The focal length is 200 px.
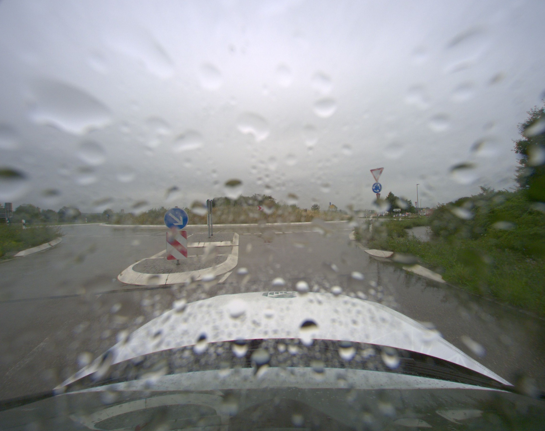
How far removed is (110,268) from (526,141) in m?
15.8

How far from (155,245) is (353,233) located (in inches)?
393

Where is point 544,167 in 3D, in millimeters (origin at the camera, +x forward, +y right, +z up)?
(7850, 10318, 1775)

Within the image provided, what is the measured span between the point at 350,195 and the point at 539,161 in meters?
7.04

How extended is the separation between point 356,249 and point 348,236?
4.06m

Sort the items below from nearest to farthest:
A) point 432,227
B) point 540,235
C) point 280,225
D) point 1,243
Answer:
point 540,235 < point 1,243 < point 432,227 < point 280,225

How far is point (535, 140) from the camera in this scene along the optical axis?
780cm

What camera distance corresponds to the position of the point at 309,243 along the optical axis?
380 inches

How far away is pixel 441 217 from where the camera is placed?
1166 cm

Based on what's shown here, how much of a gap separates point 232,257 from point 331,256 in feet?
10.9

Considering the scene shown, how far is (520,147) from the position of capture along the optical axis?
841cm

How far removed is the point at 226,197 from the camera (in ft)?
139

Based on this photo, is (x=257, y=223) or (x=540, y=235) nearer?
(x=540, y=235)

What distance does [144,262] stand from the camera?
517 cm

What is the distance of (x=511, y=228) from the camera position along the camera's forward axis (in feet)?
22.5

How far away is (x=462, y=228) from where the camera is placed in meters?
10.2

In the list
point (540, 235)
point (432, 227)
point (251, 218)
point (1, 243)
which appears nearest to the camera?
point (540, 235)

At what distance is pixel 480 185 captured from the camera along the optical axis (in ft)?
40.4

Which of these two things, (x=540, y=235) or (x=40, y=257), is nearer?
(x=540, y=235)

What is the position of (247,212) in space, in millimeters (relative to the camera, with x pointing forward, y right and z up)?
(24949, -3521, 185)

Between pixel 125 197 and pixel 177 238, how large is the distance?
5.13 ft

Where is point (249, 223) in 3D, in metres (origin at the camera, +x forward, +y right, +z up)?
(22.19, -2.93, -0.96)

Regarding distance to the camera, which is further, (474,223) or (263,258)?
(474,223)
